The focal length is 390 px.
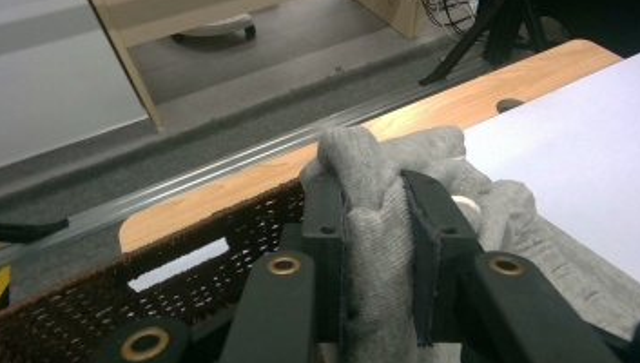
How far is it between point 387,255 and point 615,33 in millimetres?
1611

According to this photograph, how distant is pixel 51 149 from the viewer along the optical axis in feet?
4.475

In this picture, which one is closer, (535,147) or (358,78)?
(535,147)

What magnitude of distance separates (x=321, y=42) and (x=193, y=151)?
820 mm

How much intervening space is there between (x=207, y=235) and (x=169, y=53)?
1.785 meters

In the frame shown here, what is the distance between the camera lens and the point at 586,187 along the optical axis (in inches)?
17.37

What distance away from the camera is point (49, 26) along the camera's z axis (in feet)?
3.707

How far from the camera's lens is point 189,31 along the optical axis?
1821 millimetres

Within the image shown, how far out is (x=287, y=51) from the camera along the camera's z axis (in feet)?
5.921

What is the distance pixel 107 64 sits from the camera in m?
1.274

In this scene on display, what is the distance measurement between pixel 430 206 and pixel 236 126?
1.471 meters

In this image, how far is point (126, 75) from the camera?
1.325m

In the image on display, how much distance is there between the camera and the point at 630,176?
1.465 ft

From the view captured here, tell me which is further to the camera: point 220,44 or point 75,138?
point 220,44

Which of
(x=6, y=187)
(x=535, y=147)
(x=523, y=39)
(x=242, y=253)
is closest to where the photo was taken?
(x=242, y=253)

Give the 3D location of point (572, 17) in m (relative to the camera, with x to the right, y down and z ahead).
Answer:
(0.921, -0.600, 1.382)

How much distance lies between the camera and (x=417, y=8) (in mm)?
1684

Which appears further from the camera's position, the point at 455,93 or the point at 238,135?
the point at 238,135

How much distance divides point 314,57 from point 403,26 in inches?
17.51

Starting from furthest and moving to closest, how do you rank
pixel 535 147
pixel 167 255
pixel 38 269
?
pixel 38 269 → pixel 535 147 → pixel 167 255

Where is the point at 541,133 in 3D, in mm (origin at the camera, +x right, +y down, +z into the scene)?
(290, -63, 501)

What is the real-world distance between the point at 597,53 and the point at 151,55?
179.0cm

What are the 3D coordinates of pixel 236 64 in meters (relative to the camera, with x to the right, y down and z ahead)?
(-0.370, -0.522, 1.766)
